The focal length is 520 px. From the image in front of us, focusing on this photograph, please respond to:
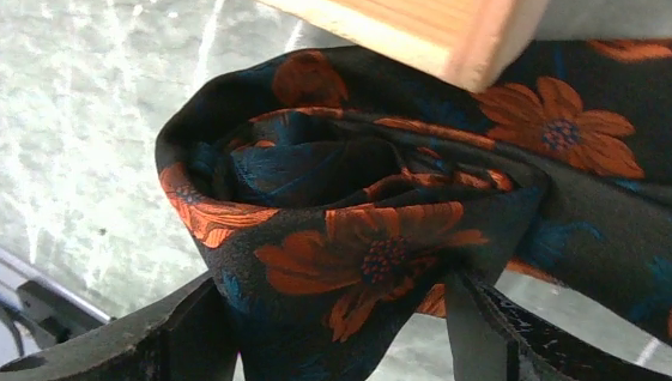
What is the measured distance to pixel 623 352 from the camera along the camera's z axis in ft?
0.504

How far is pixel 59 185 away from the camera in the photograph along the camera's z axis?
287 mm

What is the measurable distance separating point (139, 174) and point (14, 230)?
0.532ft

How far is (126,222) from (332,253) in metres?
0.192

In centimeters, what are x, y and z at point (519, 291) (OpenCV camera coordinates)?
(6.0, 3.3, 16.3)

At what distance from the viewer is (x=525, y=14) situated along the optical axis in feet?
0.304

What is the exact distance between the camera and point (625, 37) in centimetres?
11.7

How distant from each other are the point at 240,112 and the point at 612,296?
11.1cm

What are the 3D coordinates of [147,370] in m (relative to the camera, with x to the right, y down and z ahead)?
(-0.030, 0.029, 0.083)

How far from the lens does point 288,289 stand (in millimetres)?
111

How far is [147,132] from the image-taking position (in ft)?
0.740

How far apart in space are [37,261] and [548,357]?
36.0cm

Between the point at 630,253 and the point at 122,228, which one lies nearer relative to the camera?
the point at 630,253

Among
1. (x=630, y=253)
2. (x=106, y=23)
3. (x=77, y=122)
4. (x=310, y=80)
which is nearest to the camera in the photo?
(x=630, y=253)

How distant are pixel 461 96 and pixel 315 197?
0.048 metres

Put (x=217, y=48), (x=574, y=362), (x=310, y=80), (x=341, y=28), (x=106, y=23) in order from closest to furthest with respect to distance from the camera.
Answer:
1. (x=574, y=362)
2. (x=341, y=28)
3. (x=310, y=80)
4. (x=217, y=48)
5. (x=106, y=23)

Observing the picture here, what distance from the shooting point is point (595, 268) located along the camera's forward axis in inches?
5.03

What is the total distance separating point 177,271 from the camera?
26.5 cm

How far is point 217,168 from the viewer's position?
125 mm

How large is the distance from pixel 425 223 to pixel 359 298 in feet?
0.077

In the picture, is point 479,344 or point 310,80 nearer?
point 479,344

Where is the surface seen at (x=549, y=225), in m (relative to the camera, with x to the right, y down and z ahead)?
(0.056, 0.009, 0.132)
